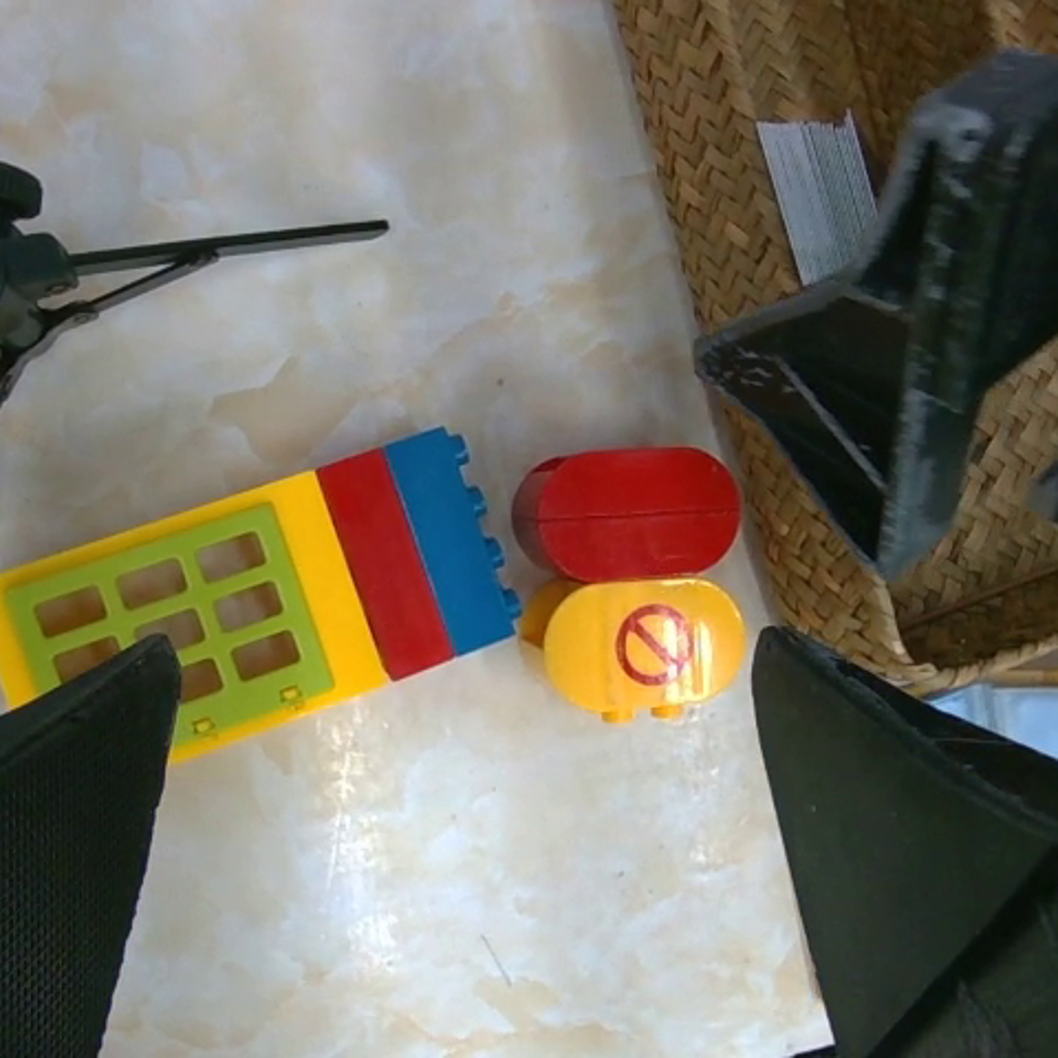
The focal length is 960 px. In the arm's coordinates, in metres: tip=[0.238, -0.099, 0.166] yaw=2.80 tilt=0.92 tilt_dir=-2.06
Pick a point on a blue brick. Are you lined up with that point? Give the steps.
Blue brick: pixel (479, 607)
Where the gripper would land if it went straight down: (390, 613)
Error right in the image ≈ 0.025 m
Error up in the image ≈ 0.001 m
Image right, in the arm's axes = (cos(yaw), sin(yaw)) = (cos(2.80), sin(2.80)) = (-0.942, 0.335)
Image up, in the arm's axes = (-sin(yaw), cos(yaw)) = (-0.335, -0.942)
Move = error right × image right + error up × image up = 0.025 × (-0.942, 0.335) + 0.001 × (-0.335, -0.942) = (-0.024, 0.007) m
Target = tip + move = (0.238, -0.099) + (-0.024, 0.007) = (0.214, -0.092) m
Distance to move = √((-0.024)² + 0.007²) = 0.025 m
Lined up (within 0.02 m)? 0.025 ≥ 0.02, so no
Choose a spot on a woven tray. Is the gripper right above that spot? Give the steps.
Woven tray: pixel (1023, 583)
Where the gripper would land if it went straight down: (390, 613)
Error right in the image ≈ 0.231 m
Error up in the image ≈ 0.008 m
Image right, in the arm's axes = (cos(yaw), sin(yaw)) = (cos(2.80), sin(2.80)) = (-0.942, 0.335)
Image up, in the arm's axes = (-sin(yaw), cos(yaw)) = (-0.335, -0.942)
Move = error right × image right + error up × image up = 0.231 × (-0.942, 0.335) + 0.008 × (-0.335, -0.942) = (-0.220, 0.070) m
Target = tip + move = (0.238, -0.099) + (-0.220, 0.070) = (0.018, -0.029) m
Distance to move = √((-0.220)² + 0.070²) = 0.231 m
Lined up (within 0.02 m)? 0.231 ≥ 0.02, so no
